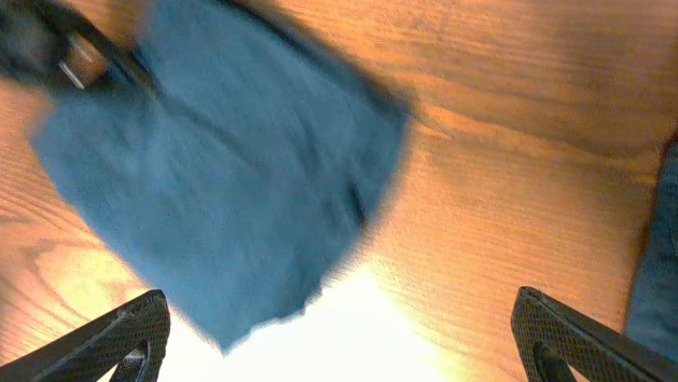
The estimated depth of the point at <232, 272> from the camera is 12.5 inches.
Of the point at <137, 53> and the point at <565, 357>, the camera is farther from the point at <137, 53>.
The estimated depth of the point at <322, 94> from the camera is 12.5 inches.
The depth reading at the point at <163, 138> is 13.4 inches.
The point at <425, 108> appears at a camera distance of 11.8 inches.
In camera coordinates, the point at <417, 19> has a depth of 12.2 inches.
